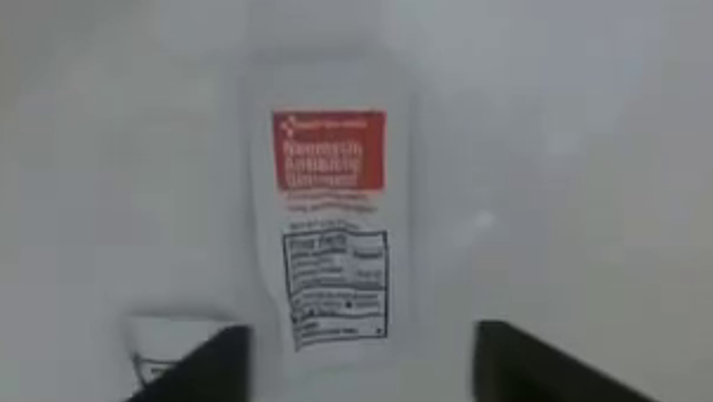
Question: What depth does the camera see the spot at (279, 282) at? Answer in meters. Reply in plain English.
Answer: The distance from the camera to the spot at (279, 282) is 0.15 meters.

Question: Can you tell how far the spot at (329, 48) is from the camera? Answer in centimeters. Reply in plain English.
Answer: The spot at (329, 48) has a depth from the camera of 14 centimeters.

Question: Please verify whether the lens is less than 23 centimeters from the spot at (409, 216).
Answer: yep

